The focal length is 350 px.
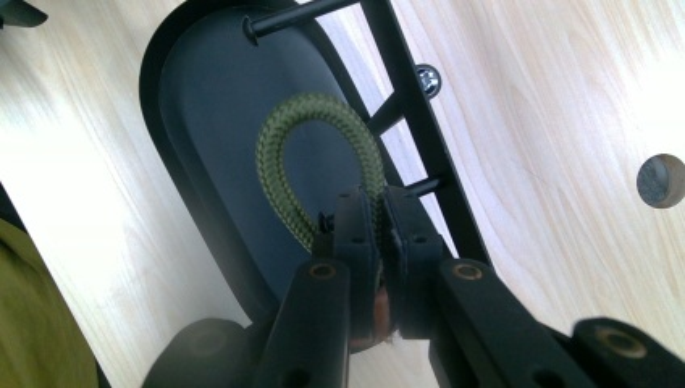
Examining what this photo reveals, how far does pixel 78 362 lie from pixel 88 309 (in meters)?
0.104

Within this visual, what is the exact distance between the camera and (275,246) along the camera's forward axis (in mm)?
296

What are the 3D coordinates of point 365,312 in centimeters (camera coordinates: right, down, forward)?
(0.5, 2.7, 7.9)

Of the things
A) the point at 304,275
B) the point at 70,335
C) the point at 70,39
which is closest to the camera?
the point at 304,275

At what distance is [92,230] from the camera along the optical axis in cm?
28.8

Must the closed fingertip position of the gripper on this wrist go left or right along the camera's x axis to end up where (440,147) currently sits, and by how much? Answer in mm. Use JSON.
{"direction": "right", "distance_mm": 21}

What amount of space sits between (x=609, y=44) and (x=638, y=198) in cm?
14.0

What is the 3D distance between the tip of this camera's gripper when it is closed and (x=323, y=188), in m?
0.184

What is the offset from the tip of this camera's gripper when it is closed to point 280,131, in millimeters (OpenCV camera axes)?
(-26, -23, -17)

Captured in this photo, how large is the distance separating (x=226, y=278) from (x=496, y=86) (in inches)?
11.13

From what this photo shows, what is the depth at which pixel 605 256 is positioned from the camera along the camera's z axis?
31.8cm

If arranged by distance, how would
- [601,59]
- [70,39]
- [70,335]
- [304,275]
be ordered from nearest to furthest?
[304,275] → [70,39] → [601,59] → [70,335]

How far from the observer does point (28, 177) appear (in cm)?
28.2

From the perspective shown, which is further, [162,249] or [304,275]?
[162,249]

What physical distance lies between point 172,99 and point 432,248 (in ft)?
0.901

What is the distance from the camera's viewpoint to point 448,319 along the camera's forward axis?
0.219 feet

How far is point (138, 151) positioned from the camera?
286mm

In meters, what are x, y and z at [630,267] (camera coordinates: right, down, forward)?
(0.265, 0.068, 0.320)

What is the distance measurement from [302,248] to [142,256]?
5.25 inches

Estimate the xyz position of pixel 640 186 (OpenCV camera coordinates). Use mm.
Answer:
(270, -6, 315)

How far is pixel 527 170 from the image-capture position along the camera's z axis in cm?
30.9

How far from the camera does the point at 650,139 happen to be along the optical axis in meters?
0.313

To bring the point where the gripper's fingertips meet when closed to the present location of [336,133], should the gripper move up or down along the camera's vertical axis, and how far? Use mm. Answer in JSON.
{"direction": "up", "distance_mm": 57}

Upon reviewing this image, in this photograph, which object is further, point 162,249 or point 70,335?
point 70,335

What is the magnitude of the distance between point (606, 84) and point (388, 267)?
1.090 feet

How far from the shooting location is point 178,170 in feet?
0.942

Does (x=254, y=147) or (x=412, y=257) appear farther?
(x=254, y=147)
